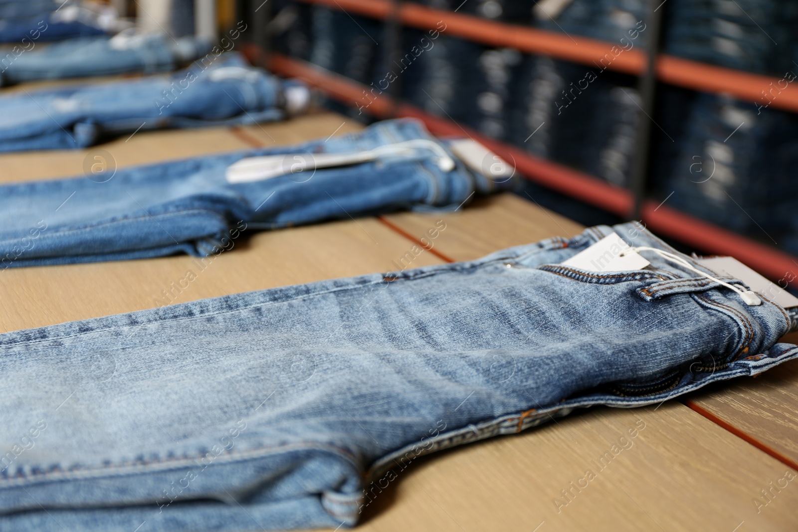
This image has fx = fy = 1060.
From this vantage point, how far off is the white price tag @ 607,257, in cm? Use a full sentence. In camera coordinates, the white price tag @ 607,257 has a depth of 66.6 centimeters.
